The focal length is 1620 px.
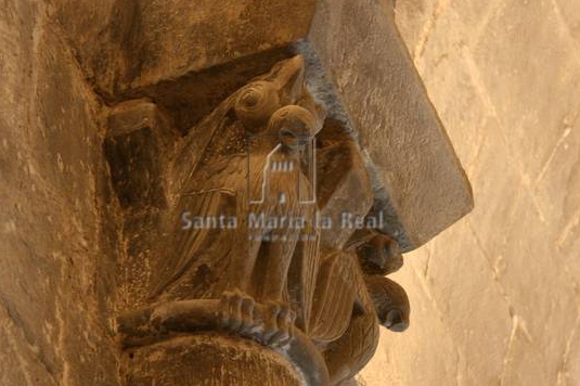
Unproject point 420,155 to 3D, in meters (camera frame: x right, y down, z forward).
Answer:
(0.23, -0.07, 2.88)

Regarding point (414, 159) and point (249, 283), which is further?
point (414, 159)

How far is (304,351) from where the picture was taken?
95.8 inches

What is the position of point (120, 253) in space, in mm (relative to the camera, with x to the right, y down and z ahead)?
(-263, 94, 2514)

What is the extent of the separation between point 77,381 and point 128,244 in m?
0.32

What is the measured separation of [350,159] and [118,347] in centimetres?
53

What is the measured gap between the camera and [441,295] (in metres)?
3.75

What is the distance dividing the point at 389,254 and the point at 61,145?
700mm

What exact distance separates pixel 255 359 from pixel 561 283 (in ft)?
6.67

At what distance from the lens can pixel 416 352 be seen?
3.62m

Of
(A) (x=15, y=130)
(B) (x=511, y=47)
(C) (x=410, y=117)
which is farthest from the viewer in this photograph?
(B) (x=511, y=47)

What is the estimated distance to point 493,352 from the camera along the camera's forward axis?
12.8 ft

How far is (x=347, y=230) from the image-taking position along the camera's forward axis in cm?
271

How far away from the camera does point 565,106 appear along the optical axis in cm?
427

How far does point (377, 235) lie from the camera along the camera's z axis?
286 cm

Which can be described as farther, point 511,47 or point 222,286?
point 511,47

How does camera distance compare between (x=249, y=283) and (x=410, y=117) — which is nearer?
(x=249, y=283)

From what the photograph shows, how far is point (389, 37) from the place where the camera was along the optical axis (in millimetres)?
2768

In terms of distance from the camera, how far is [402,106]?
281 centimetres

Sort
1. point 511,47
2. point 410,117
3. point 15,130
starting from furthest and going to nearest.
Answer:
1. point 511,47
2. point 410,117
3. point 15,130

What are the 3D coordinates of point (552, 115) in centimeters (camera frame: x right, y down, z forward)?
(68, -20, 422)

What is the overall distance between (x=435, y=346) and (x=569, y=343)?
0.68m

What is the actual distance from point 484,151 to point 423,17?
39 centimetres
